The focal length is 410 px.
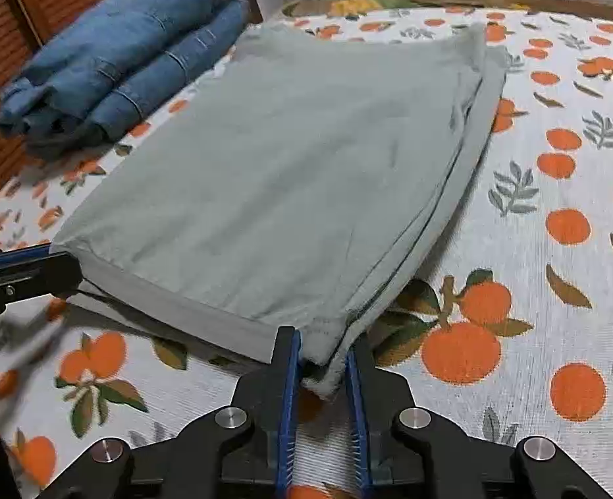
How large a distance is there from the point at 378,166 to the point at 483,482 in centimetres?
16.3

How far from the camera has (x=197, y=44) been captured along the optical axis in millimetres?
362

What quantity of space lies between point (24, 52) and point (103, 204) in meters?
0.789

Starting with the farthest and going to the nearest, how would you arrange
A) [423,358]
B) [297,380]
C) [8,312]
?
[8,312] → [423,358] → [297,380]

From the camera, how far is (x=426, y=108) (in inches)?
8.84

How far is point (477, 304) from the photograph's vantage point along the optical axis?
0.150 meters

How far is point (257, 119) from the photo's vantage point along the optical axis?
261 mm

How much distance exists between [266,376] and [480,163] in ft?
0.538

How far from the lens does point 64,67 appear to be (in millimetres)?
310

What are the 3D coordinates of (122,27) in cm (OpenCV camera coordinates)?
(-17.1, -20.1, 31.0)

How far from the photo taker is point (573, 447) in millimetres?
100

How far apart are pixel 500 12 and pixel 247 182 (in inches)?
12.65

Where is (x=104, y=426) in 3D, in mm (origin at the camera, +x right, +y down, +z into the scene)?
(-88, 77, 151)

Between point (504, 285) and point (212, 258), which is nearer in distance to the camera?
point (504, 285)

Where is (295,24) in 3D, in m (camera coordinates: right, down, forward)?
(-0.014, -0.246, 0.404)

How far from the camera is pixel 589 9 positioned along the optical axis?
0.920 metres

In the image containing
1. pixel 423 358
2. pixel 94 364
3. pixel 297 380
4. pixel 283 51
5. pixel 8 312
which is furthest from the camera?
pixel 283 51

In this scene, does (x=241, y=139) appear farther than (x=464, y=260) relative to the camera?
Yes

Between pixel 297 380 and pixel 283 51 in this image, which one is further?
pixel 283 51

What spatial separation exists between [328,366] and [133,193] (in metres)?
0.174

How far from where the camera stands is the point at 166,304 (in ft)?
0.568

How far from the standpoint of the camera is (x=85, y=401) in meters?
0.162

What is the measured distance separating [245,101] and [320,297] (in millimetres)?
185
